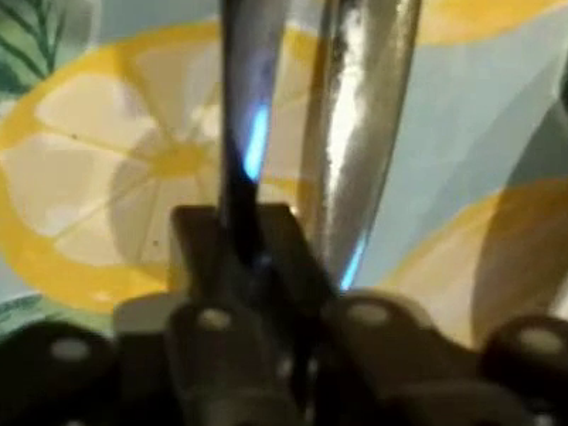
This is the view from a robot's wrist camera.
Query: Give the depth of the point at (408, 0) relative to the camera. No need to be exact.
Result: 190mm
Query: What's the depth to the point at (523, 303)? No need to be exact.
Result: 278mm
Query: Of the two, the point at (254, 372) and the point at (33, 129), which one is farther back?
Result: the point at (33, 129)
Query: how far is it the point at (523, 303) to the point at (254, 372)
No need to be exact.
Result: 171mm
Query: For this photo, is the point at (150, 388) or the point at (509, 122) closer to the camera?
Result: the point at (150, 388)
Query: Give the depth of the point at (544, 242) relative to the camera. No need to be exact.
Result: 264mm
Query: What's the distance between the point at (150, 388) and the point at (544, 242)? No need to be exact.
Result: 160mm
